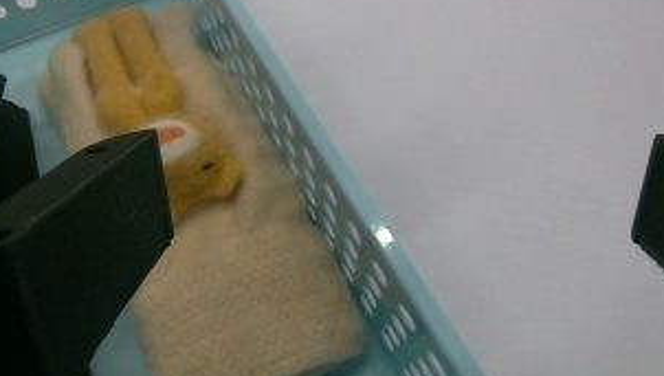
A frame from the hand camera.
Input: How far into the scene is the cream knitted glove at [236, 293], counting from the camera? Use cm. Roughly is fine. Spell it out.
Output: seventeen centimetres
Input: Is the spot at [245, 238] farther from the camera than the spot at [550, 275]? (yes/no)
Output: no
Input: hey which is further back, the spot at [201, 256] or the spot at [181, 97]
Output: the spot at [181, 97]
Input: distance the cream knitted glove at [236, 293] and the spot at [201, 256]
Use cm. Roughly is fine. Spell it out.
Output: two centimetres
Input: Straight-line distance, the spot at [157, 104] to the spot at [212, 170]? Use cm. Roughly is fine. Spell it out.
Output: four centimetres
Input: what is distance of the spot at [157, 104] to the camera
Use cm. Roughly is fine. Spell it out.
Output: nineteen centimetres
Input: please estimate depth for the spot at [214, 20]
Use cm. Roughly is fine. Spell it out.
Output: twenty-one centimetres
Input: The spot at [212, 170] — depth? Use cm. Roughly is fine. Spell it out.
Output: eighteen centimetres
